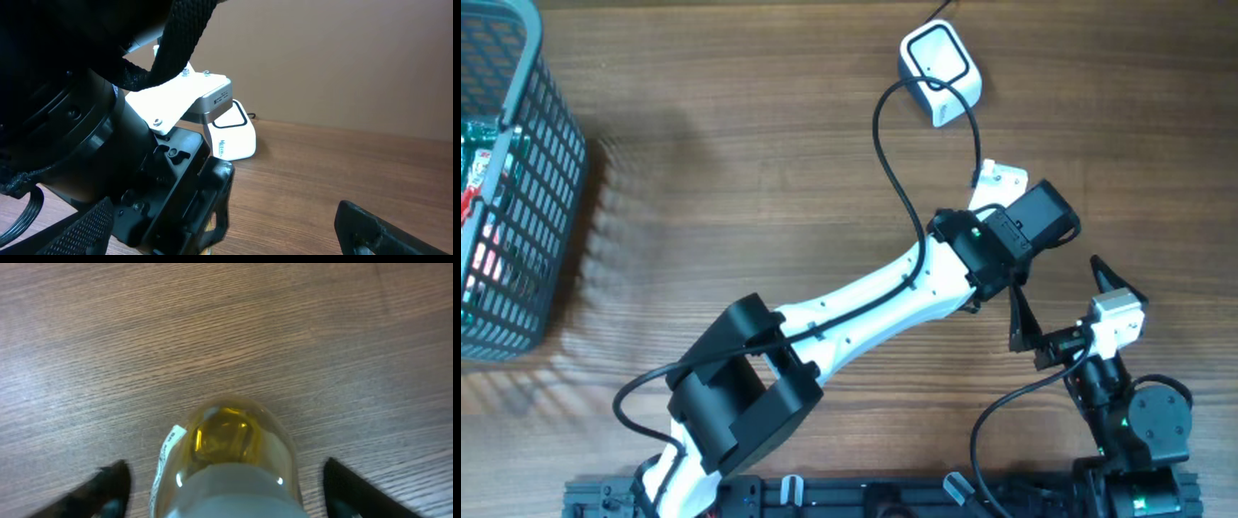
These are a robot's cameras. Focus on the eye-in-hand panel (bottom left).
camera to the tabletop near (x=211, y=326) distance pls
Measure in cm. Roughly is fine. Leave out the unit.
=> 20
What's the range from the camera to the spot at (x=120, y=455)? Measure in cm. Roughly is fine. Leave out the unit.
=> 19
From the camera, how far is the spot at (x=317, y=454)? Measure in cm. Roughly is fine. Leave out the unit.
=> 19
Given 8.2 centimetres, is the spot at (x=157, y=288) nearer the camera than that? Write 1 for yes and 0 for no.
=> 0
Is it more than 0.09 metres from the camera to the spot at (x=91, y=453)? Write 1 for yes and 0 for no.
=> 1
